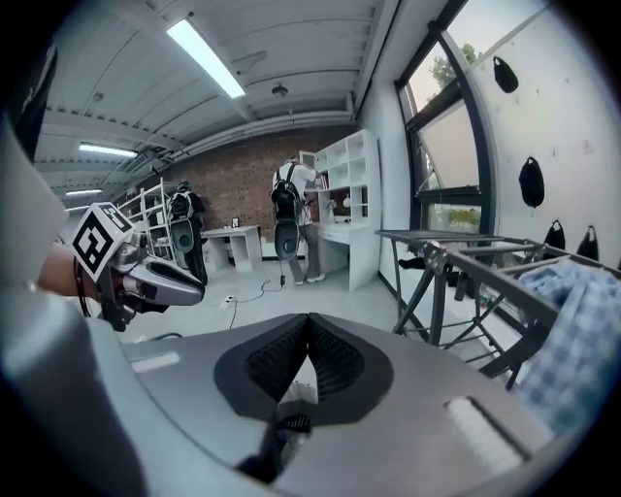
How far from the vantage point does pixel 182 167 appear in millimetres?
2643

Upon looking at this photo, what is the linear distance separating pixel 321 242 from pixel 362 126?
208.4 centimetres

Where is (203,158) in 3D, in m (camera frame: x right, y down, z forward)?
(-2.362, -1.865, 2.576)

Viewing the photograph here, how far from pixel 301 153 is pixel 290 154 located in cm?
48.9

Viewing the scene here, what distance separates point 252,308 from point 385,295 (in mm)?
1476

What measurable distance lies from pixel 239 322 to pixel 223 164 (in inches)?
117.11

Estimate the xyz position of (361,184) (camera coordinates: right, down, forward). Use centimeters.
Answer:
(63.3, -71.1, 168.4)

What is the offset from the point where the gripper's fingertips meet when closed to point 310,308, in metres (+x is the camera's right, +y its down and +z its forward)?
(0.009, 0.618, 1.324)

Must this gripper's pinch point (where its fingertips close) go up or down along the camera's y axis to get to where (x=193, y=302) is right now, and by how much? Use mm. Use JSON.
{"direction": "down", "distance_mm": 27}

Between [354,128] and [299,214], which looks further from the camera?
[354,128]

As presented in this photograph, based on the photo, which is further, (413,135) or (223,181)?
(223,181)

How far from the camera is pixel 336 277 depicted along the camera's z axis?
2.06 meters

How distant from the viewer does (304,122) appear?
2.11m

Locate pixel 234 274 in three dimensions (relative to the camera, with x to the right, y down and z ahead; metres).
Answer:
(-1.322, 0.552, 2.381)

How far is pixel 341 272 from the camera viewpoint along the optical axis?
2195 millimetres

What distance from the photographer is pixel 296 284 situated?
1926 mm

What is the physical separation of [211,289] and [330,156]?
2.64 metres

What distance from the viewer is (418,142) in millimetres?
1201

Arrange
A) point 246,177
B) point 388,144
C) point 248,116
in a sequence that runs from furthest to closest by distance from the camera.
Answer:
point 246,177
point 248,116
point 388,144

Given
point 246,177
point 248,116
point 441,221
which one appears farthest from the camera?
point 246,177

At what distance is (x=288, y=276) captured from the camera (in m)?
2.21

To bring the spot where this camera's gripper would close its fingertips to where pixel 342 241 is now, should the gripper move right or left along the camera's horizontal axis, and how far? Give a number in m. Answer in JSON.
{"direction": "right", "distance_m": 0.363}

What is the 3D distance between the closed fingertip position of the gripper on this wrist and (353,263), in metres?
1.57

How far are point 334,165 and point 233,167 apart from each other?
2.04 m

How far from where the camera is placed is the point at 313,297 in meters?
1.62

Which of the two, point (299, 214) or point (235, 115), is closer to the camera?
point (299, 214)

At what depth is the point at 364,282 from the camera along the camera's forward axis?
69.60 inches
